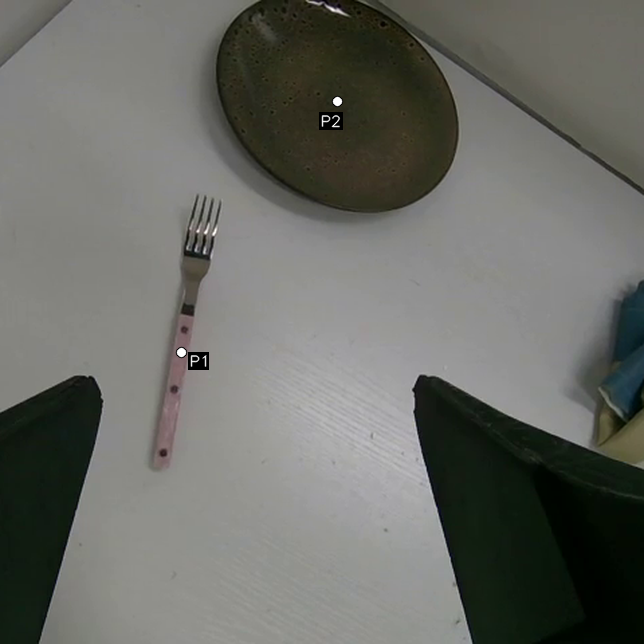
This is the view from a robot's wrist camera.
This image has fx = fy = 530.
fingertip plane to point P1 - 154 mm.
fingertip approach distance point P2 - 404 mm.
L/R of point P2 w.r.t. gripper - Right.
